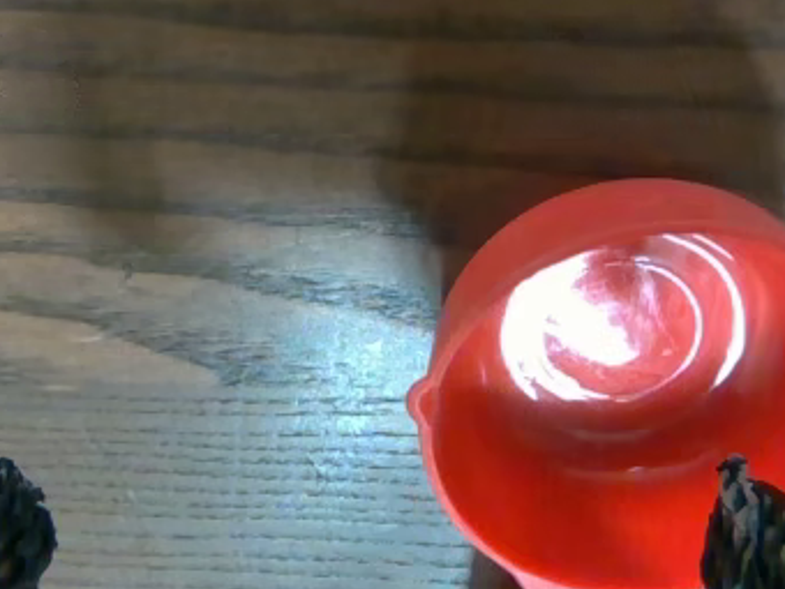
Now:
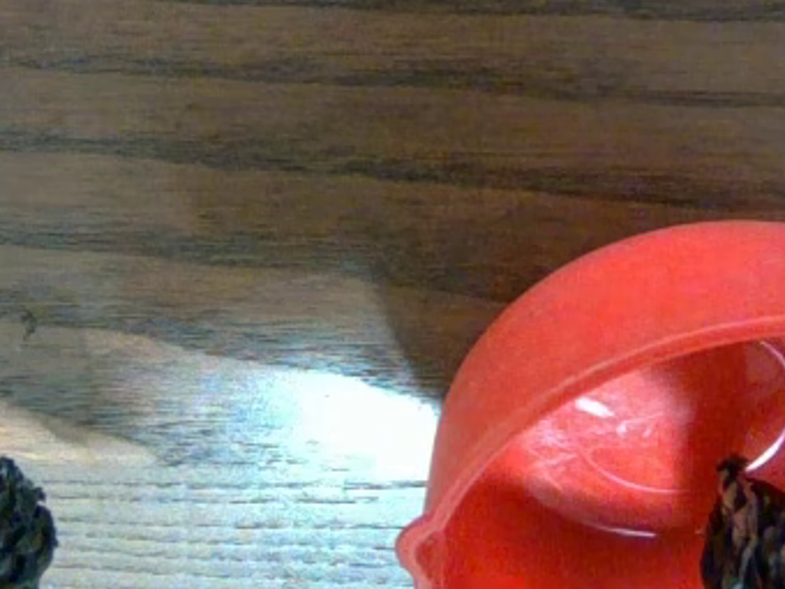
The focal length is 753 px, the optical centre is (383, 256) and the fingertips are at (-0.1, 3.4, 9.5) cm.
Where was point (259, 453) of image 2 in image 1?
[300, 374]
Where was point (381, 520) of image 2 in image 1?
[394, 428]
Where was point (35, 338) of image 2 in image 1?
[132, 282]
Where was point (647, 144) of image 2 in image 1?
[588, 133]
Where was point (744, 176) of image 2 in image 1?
[658, 157]
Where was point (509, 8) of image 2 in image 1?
[488, 37]
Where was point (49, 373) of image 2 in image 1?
[140, 310]
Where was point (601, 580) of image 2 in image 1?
[568, 470]
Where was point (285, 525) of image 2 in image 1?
[318, 434]
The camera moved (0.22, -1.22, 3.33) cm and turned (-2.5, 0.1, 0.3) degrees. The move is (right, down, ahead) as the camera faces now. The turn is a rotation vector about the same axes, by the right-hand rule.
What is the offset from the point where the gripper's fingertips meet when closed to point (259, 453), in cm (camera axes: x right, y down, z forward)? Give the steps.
Same point in image 1: (300, 374)
Lens distortion: small
Corrected for the turn = (300, 374) rotated by (2.5, -0.1, -0.3) degrees = (300, 341)
Parallax in y = 341 − 453 = -112 px
Pixels from centre = 341 − 256 = 85 px
Depth = (focal length × move down − pixels from centre × move ahead) ÷ parallax = (753 × (-1.22) − 85 × 3.33) ÷ (-112) = (-918.66 − 283.05) ÷ (-112) = -1201.71 ÷ (-112) = 10.7 cm
Right of the camera = (x − centre x) × depth ÷ focal length = (259 − 383) × 10.7 ÷ 753 = -1.8 cm
Down from the camera = (y − centre y) × depth ÷ focal length = (453 − 256) × 10.7 ÷ 753 = 2.8 cm
From the fingertips = (right, down, depth) − fingertips = (-1.8, 2.8, 10.7) − (-0.1, 3.4, 9.5) = (-1.7, -0.6, 1.2) cm
If I closed now, would that point be between the fingertips? maybe
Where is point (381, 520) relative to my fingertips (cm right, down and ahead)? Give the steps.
Same point in image 1: (394, 428)
Lens distortion: small
Corrected for the turn = (394, 428) rotated by (2.5, -0.1, -0.3) degrees = (393, 394)
Parallax in y = 394 − 520 = -126 px
Pixels from centre = 394 − 256 = 138 px
Depth = (focal length × move down − pixels from centre × move ahead) ÷ parallax = (753 × (-1.22) − 138 × 3.33) ÷ (-126) = (-918.66 − 459.54) ÷ (-126) = -1378.2 ÷ (-126) = 10.9 cm
Right of the camera = (x − centre x) × depth ÷ focal length = (381 − 383) × 10.9 ÷ 753 = 0.0 cm
Down from the camera = (y − centre y) × depth ÷ focal length = (520 − 256) × 10.9 ÷ 753 = 3.8 cm
From the fingertips = (right, down, depth) − fingertips = (0.0, 3.8, 10.9) − (-0.1, 3.4, 9.5) = (0.1, 0.4, 1.4) cm
If I closed now, would that point be between the fingertips? maybe
